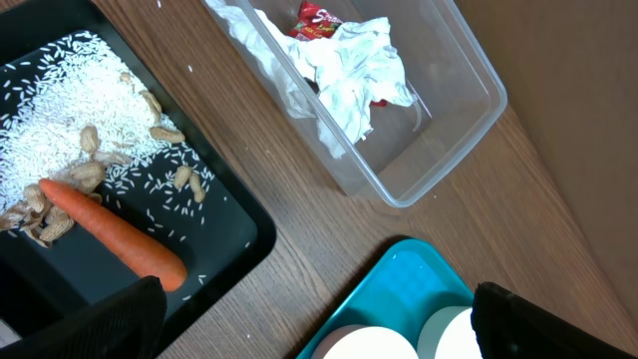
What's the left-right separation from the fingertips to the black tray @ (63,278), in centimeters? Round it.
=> 21 cm to the left or so.
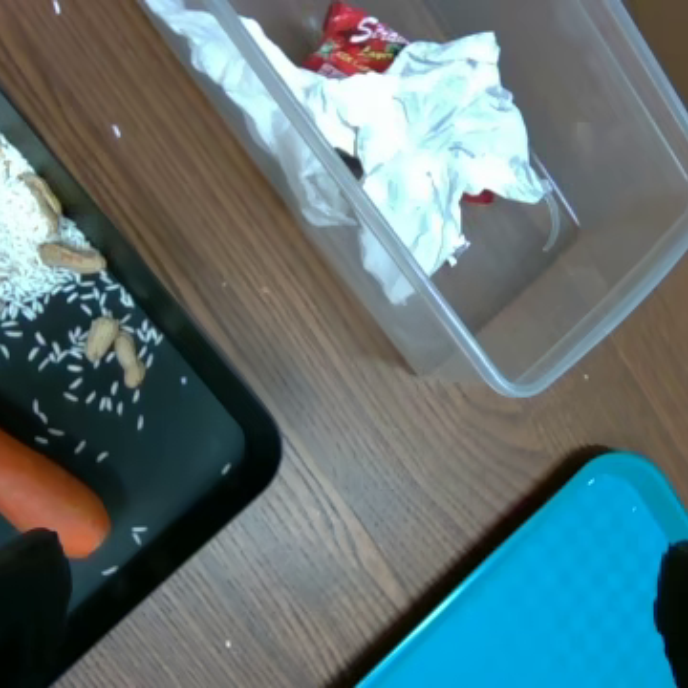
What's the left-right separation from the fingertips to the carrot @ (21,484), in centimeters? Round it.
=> 15 cm to the left or so.
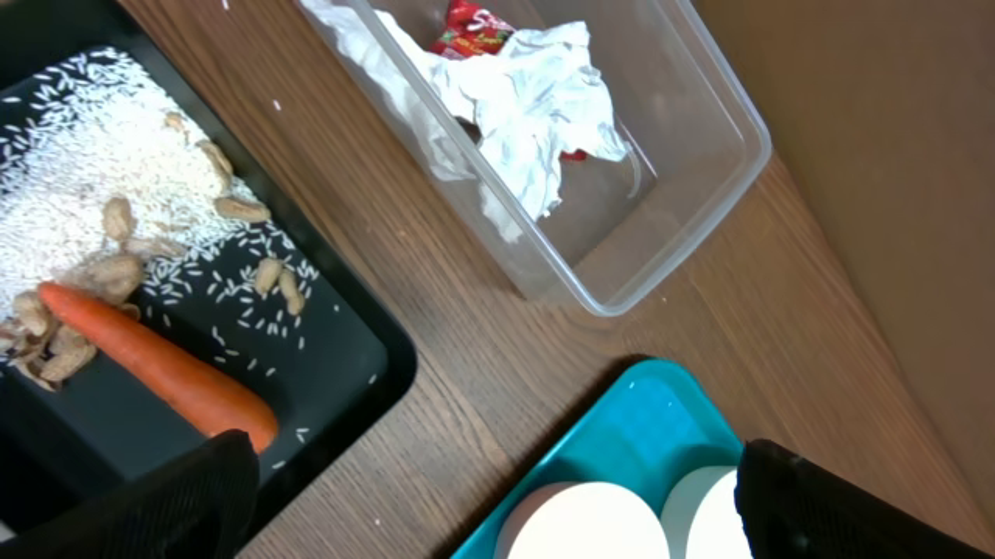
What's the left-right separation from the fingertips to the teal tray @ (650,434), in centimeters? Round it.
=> 12 cm to the right or so.
